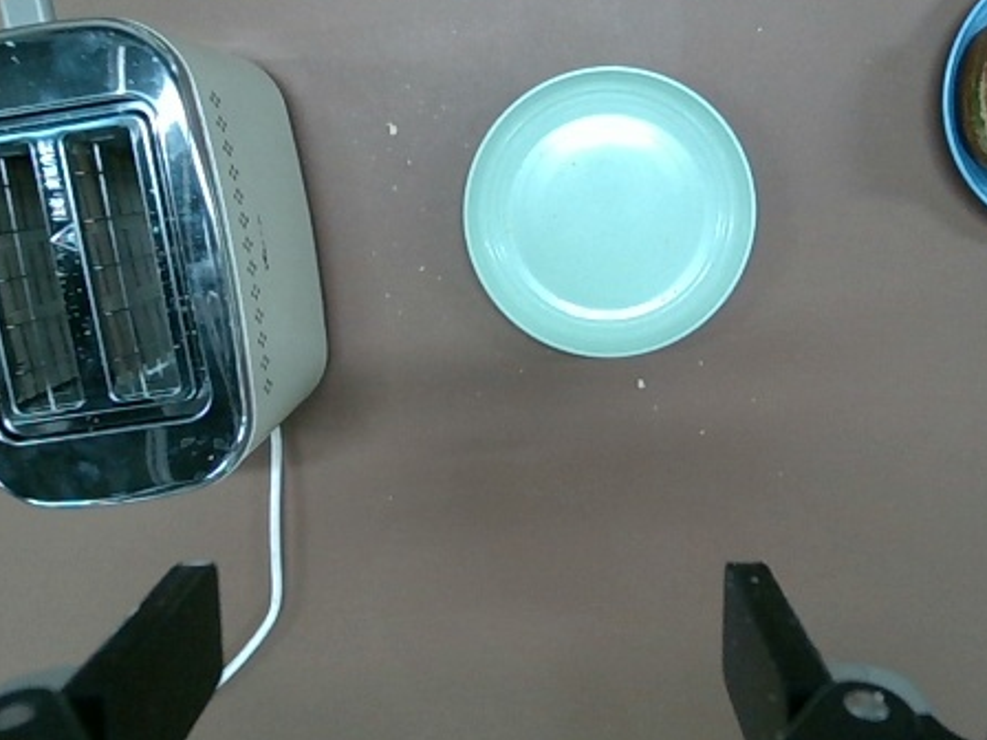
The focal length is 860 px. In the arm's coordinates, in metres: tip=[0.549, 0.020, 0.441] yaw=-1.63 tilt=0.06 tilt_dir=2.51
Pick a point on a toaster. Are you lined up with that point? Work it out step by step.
Toaster: at (109, 192)
Spot straight below the gripper: (536, 259)
Error right in the image ≈ -0.224 m
Error up in the image ≈ 0.061 m
Image right, in the arm's axes = (cos(yaw), sin(yaw)) = (cos(-1.63), sin(-1.63)) = (-0.059, -0.998)
Image up, in the arm's axes = (-sin(yaw), cos(yaw)) = (0.998, -0.059)
Move = error right × image right + error up × image up = -0.224 × (-0.059, -0.998) + 0.061 × (0.998, -0.059) = (0.074, 0.220) m
New position = tip + move = (0.549, 0.020) + (0.074, 0.220) = (0.623, 0.240) m
Distance to move = √(0.074² + 0.220²) = 0.232 m
Lined up (within 0.02 m)? 0.232 ≥ 0.02, so no
